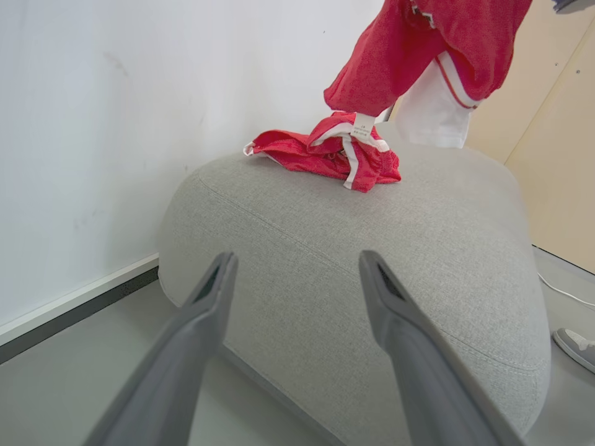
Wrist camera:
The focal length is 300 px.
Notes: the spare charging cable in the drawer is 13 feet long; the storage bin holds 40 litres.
Question: From where this photo was taken, how far away is the seat located at (x=417, y=240) in centimetres? Tell me briefly.
Answer: Roughly 39.4 cm from the viewpoint.

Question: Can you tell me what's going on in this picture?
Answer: Two dark gripper fingers point toward a rounded grey upholstered seat with a crumpled red and white cloth on it, while more red and white fabric hangs above.

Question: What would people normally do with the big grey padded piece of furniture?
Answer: Sit on it

Question: Check whether the distance from the camera to the point located at (x=363, y=127) is below 50 cm.
Answer: yes

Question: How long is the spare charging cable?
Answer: The spare charging cable is 13 feet long.

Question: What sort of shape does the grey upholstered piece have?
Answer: It is a bulky block with soft, rounded edges.

Question: Length of the straight line joining the surface at (x=220, y=244) and the point located at (x=363, y=127) in centimetres? Tell me briefly.
Answer: Just about 24.1 cm.

Question: What's the distance from my viewpoint to the surface at (x=171, y=375) in centimetres? Tell me briefly.
Answer: 6.2 cm, roughly.

